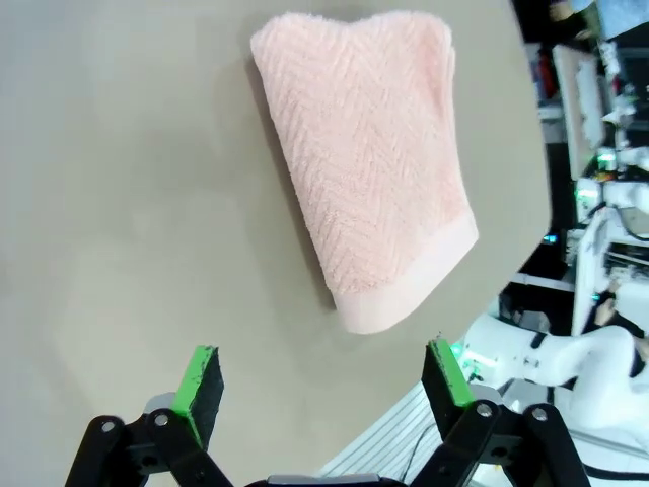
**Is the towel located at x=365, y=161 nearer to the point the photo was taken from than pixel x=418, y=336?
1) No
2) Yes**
2) Yes

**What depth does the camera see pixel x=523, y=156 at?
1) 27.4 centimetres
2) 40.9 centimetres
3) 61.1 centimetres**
3) 61.1 centimetres

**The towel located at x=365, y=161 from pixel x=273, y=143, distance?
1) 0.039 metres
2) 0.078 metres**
2) 0.078 metres

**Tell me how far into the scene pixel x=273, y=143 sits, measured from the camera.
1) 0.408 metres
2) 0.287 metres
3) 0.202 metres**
2) 0.287 metres

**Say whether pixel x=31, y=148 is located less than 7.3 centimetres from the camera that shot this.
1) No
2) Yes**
1) No

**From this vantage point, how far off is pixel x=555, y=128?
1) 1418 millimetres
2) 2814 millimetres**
1) 1418 millimetres

